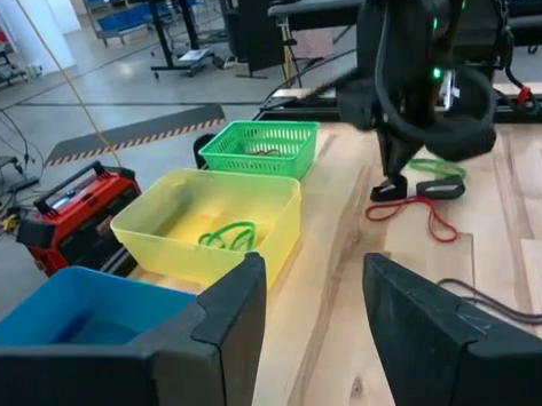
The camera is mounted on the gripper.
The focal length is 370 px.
wrist-cam end effector alignment to the blue bin at (91,308)	Left: 20.0 cm; down: 16.7 cm.
gap fingertips the yellow basket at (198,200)	40.2 cm.
the blue bin at (91,308) depth value	36.5 cm.
